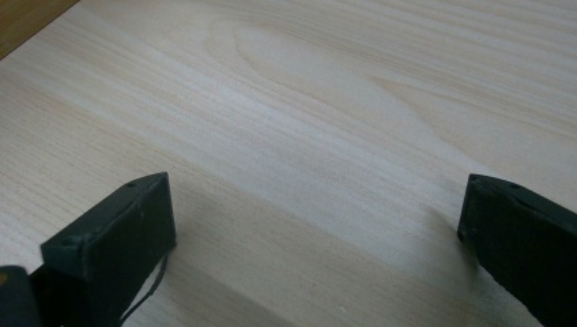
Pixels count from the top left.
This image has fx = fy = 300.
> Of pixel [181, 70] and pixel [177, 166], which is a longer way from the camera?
pixel [181, 70]
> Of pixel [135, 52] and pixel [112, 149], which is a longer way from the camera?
pixel [135, 52]
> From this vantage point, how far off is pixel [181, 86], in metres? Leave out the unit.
0.141
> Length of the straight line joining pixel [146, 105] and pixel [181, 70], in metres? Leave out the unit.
0.025
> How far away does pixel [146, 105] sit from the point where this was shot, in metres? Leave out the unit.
0.136
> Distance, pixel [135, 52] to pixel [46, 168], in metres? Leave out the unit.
0.070
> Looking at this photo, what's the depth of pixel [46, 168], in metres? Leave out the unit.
0.124
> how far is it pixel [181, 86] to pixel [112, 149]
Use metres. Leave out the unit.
0.042
